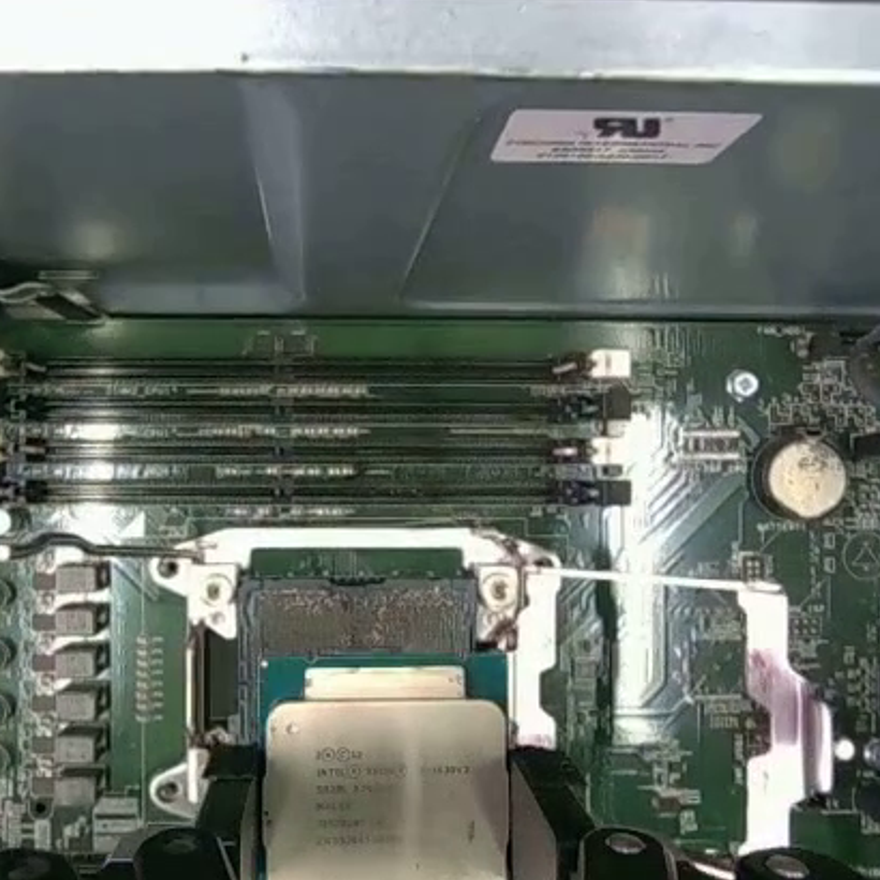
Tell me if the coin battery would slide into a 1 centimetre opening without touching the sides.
No
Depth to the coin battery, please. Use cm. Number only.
21.2
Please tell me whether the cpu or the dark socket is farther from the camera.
dark socket
